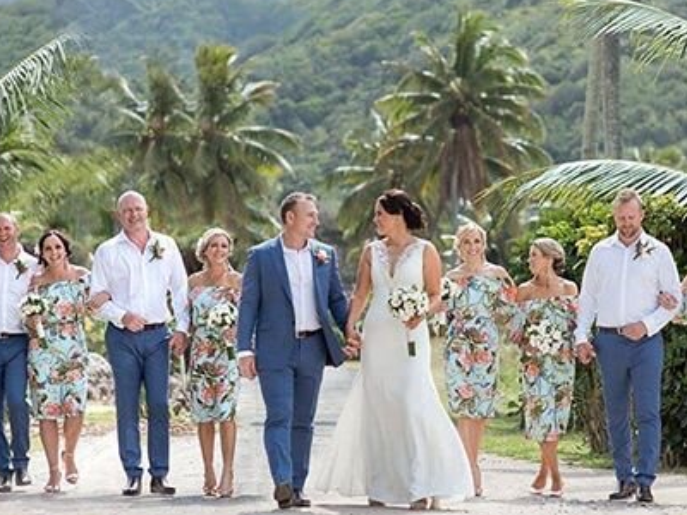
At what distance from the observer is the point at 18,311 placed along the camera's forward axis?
14309 mm

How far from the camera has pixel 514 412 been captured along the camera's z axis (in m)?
26.1

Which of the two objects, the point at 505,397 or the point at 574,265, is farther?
the point at 505,397

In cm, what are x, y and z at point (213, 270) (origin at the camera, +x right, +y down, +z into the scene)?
(-95, 9, 1370)

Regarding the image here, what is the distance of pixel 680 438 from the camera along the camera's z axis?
16.7 meters

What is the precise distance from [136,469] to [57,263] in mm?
1694

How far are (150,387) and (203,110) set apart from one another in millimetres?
60234

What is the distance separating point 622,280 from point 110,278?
12.2ft

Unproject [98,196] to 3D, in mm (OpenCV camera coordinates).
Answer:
(-8559, -2132, 65259)

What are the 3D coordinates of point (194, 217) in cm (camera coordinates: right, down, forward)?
(-585, -159, 7353)

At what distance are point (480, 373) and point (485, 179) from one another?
57.2 m

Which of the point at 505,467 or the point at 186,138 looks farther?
the point at 186,138

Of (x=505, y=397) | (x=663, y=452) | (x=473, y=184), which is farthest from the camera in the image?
(x=473, y=184)

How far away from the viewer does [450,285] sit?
13595 millimetres

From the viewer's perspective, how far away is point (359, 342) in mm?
12640

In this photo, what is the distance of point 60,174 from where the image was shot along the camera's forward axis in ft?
170

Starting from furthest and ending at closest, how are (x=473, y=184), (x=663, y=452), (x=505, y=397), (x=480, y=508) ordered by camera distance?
1. (x=473, y=184)
2. (x=505, y=397)
3. (x=663, y=452)
4. (x=480, y=508)

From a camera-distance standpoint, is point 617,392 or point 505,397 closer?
point 617,392

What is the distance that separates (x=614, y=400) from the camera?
42.9 ft

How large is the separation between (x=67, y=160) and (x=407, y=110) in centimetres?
1724

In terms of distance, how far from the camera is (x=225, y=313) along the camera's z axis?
44.3ft

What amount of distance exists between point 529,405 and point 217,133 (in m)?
59.5

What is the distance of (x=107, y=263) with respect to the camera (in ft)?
44.8
